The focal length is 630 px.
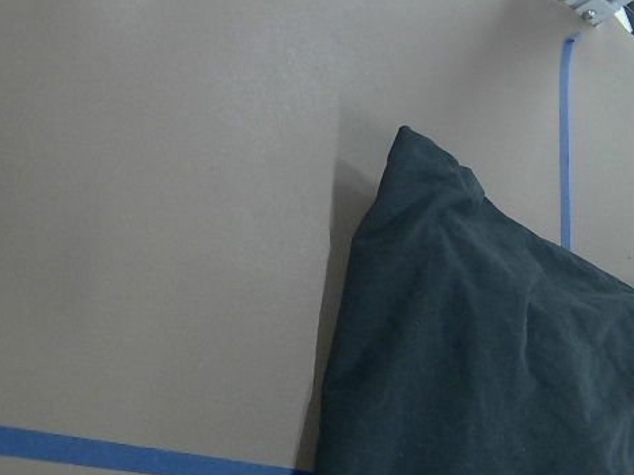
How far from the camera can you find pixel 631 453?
397mm

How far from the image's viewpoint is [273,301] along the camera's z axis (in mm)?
298

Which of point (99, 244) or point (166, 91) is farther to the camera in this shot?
point (166, 91)

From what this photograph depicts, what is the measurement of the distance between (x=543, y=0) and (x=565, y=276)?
22.1cm

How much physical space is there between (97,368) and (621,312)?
329mm

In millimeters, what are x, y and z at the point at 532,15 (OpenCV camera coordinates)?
(161, -166, 478)

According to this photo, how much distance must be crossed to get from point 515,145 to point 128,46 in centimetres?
26.1

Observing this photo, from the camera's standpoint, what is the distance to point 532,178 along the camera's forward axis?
1.414ft

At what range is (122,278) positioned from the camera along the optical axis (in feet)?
0.861

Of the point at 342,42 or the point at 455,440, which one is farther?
the point at 342,42

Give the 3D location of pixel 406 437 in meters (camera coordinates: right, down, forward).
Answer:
(0.043, 0.097, 0.304)

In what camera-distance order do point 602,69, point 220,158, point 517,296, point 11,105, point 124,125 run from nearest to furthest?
1. point 11,105
2. point 124,125
3. point 220,158
4. point 517,296
5. point 602,69

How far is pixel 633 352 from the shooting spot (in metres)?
0.422

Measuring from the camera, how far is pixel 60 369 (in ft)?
0.789

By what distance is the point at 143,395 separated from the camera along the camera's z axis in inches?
10.02

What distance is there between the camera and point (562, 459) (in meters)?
0.356

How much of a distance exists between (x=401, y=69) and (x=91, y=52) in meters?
0.185

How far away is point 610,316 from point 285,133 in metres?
0.242

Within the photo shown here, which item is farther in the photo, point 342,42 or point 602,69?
point 602,69

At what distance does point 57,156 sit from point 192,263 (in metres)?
0.071

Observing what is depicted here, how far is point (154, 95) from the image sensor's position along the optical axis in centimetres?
29.2

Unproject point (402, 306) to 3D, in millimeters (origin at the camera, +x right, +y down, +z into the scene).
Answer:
(43, 34, 315)

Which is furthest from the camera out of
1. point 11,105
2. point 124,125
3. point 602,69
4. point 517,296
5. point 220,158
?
point 602,69
